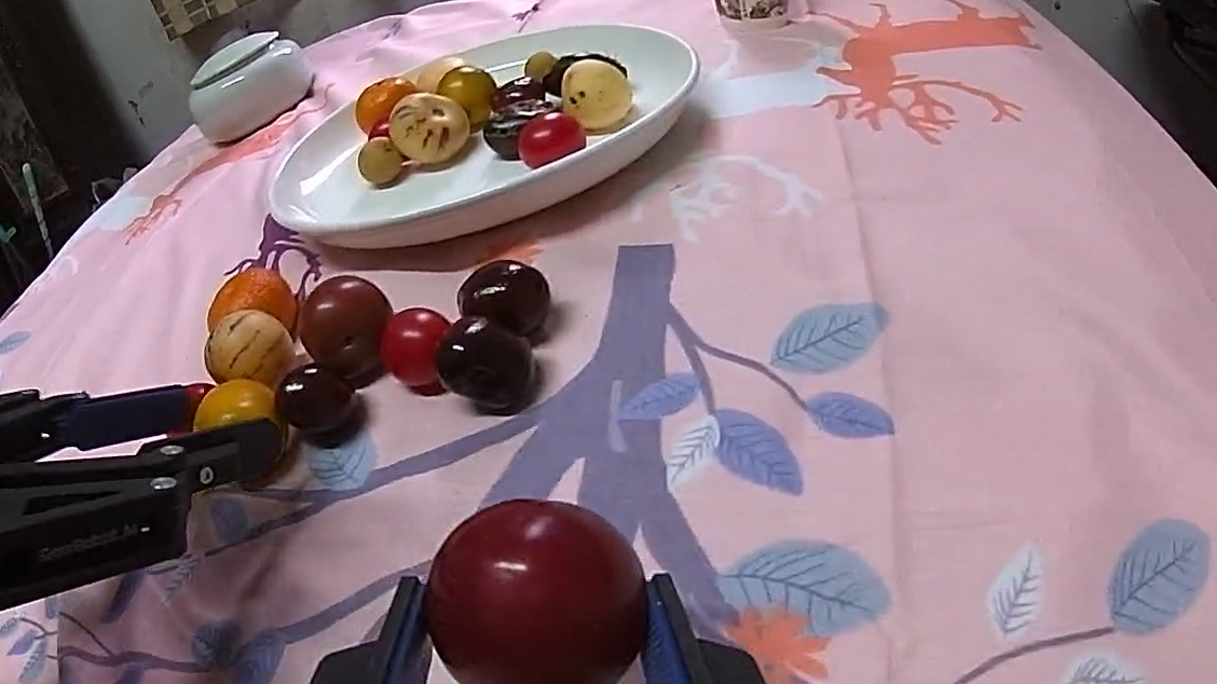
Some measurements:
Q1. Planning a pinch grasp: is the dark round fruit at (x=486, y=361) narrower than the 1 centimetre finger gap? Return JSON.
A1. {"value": false}

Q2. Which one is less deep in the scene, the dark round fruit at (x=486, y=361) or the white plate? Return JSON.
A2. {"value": "dark round fruit"}

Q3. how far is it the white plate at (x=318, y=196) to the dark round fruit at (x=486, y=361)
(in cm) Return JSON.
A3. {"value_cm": 22.6}

